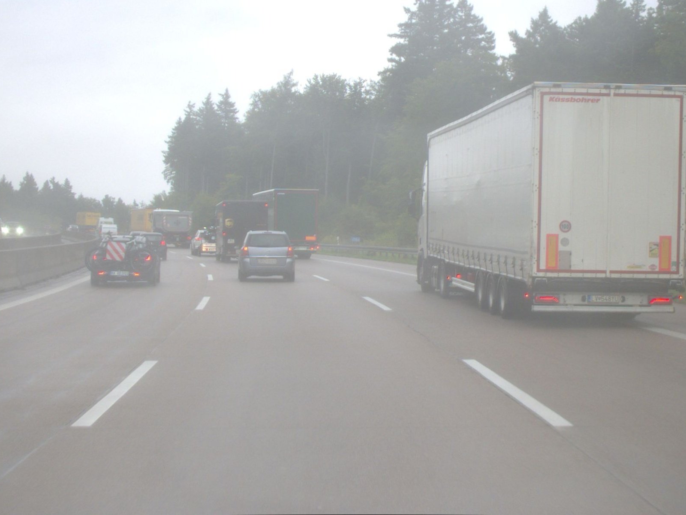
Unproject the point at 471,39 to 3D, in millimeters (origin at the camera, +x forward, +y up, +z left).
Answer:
(22849, 3371, -1998)

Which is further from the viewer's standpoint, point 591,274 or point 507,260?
point 507,260

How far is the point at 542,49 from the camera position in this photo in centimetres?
2279

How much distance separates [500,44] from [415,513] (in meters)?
15.4

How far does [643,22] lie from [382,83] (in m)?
4.13

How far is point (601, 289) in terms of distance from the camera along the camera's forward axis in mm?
22926

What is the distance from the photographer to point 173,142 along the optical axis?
38823mm

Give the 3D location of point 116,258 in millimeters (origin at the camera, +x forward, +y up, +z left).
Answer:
(38633, -29, 5958)

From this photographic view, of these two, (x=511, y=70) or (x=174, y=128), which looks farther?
(x=174, y=128)

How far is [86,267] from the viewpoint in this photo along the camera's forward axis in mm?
38693

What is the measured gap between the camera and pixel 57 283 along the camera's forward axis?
126ft

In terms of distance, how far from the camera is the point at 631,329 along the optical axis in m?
23.0

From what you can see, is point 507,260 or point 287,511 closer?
point 287,511

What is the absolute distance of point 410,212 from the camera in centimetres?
2310

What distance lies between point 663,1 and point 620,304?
472 centimetres

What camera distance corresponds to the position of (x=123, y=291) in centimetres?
3882

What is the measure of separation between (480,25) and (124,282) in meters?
18.4

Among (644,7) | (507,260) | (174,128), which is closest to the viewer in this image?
(644,7)

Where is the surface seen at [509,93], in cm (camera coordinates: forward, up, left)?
(2281, 252, -260)

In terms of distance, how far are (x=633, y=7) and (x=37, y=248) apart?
20443 mm

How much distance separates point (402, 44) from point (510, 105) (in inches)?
76.2

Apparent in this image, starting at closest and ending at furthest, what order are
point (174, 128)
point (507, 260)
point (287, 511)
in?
point (287, 511)
point (507, 260)
point (174, 128)

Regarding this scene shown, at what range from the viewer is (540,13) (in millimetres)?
22637
